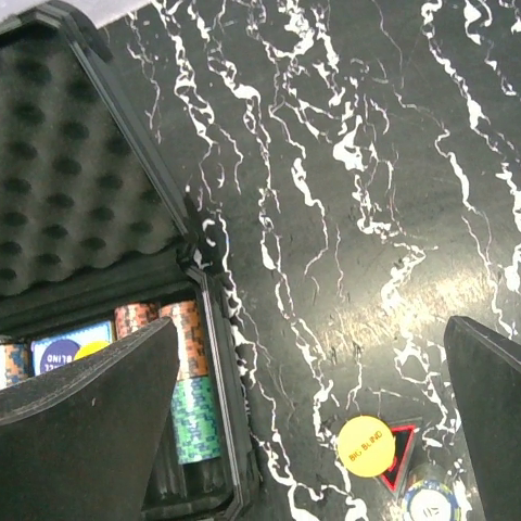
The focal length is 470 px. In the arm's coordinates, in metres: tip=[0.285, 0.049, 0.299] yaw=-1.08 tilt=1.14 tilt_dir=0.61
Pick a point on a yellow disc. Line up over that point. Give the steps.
Yellow disc: pixel (364, 439)
Spot straight below the gripper: (388, 362)
Gap right in the image: about -0.021 m
Gap up in the image: about -0.063 m
Image right, in the arm's axes = (cos(yaw), sin(yaw)) = (cos(-1.08), sin(-1.08)) = (0.471, -0.882)
Image up, in the arm's axes = (-sin(yaw), cos(yaw)) = (0.882, 0.471)
Move = gap right * image right + gap up * image up = -0.021 * (0.471, -0.882) + (-0.063) * (0.882, 0.471) = (-0.065, -0.011) m
Goal = tip + move = (0.285, 0.049) + (-0.065, -0.011) = (0.220, 0.038) m
Length of the move = sqrt((-0.065)^2 + (-0.011)^2) = 0.066 m
Lined up already (within 0.02 m)? 0.066 >= 0.02, so no
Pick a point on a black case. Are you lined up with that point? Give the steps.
Black case: pixel (28, 221)
Spot straight below the gripper: (388, 362)
Gap right in the image: about -0.299 m
Gap up in the image: about 0.125 m
Image right, in the arm's axes = (cos(yaw), sin(yaw)) = (cos(-1.08), sin(-1.08)) = (0.471, -0.882)
Image up, in the arm's axes = (-sin(yaw), cos(yaw)) = (0.882, 0.471)
Move = gap right * image right + gap up * image up = -0.299 * (0.471, -0.882) + 0.125 * (0.882, 0.471) = (-0.031, 0.323) m
Goal = tip + move = (0.285, 0.049) + (-0.031, 0.323) = (0.254, 0.372) m
Length of the move = sqrt((-0.031)^2 + 0.323^2) = 0.324 m
Lined up (within 0.02 m)? 0.324 >= 0.02, so no
